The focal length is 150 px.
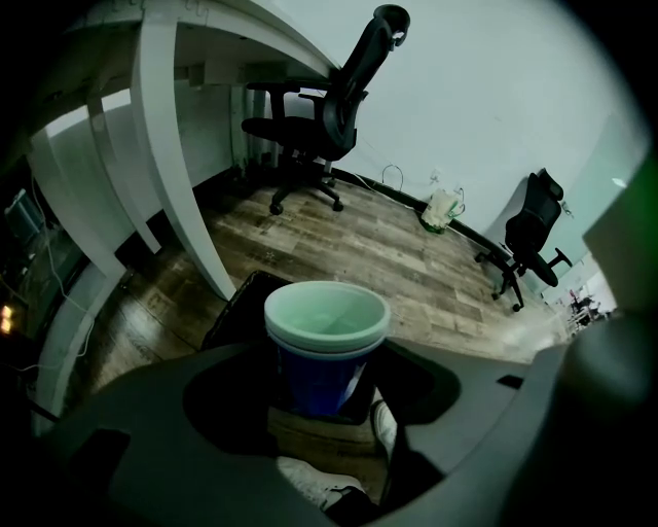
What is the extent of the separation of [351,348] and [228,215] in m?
0.948

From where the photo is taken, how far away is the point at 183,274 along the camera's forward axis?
497 millimetres

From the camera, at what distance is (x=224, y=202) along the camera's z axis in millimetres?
827

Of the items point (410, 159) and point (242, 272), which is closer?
point (242, 272)

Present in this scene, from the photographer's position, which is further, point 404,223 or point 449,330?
point 404,223

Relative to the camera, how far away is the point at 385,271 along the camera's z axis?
0.760 metres

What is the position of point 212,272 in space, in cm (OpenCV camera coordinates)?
(-30.7, 2.6, 35.6)

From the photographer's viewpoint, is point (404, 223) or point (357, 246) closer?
point (357, 246)

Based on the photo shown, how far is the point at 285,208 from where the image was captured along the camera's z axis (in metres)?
0.897

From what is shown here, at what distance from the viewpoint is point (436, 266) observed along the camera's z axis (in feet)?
2.922

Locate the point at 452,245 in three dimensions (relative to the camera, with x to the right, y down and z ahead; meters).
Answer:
(1.069, -0.145, 1.128)

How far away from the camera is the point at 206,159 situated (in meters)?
0.705

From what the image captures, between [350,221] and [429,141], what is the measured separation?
37.33 inches

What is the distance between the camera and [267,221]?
2.602 feet

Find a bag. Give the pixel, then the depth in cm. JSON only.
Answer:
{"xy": [442, 209], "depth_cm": 100.0}

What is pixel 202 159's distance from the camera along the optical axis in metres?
0.677

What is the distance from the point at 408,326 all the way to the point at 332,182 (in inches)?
45.37

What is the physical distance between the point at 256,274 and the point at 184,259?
0.560 meters
